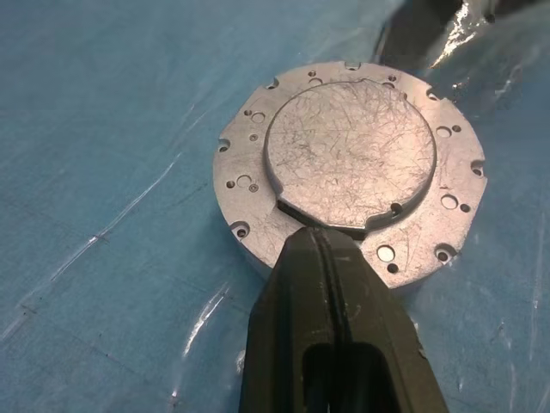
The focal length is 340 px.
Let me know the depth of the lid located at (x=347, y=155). I'd say 113 millimetres.
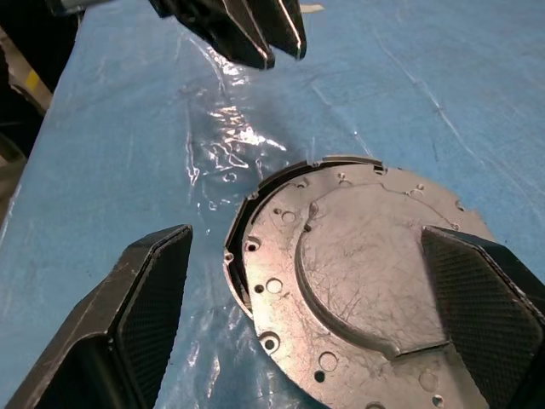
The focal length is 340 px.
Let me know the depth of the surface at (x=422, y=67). I'd say 269 millimetres.
